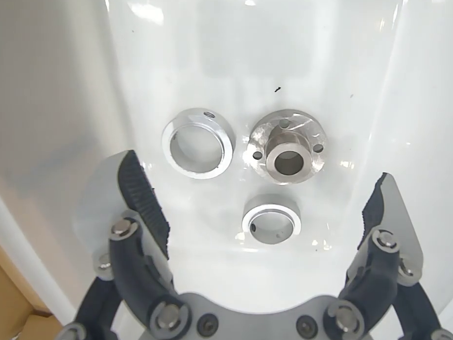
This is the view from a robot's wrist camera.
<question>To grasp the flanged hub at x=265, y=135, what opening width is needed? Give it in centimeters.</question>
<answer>It's about 5.5 centimeters across.</answer>
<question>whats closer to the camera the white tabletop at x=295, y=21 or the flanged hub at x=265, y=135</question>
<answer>The closer one is the white tabletop.</answer>
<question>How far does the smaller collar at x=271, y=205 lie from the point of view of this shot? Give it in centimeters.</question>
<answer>Depth: 18.6 centimeters.</answer>
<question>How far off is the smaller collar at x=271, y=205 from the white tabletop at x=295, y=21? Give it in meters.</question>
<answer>Estimated: 0.127 meters.</answer>
